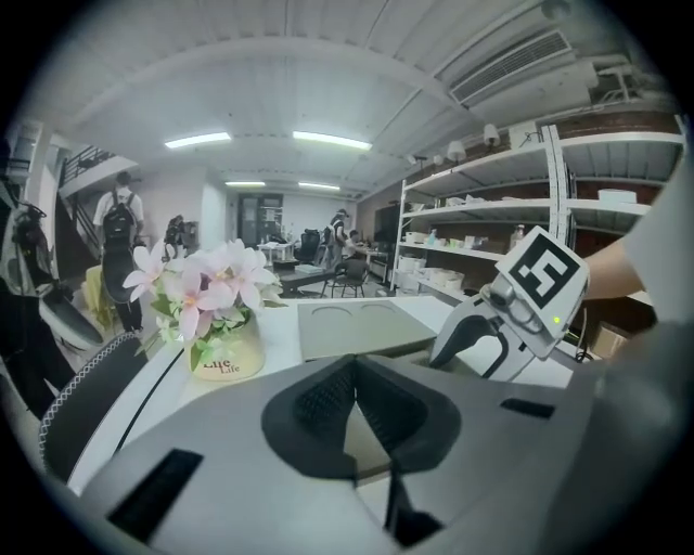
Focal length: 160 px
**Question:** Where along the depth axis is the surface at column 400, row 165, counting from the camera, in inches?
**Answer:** About 134.2 in

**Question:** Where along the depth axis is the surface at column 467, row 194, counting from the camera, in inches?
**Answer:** About 69.7 in

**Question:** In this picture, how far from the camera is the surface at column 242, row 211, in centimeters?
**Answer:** About 488.5 cm

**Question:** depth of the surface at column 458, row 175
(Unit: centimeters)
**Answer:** About 141.6 cm

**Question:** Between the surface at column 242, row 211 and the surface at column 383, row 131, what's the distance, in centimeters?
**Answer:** About 506.3 cm

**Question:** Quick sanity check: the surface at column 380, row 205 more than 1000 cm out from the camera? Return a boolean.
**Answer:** False

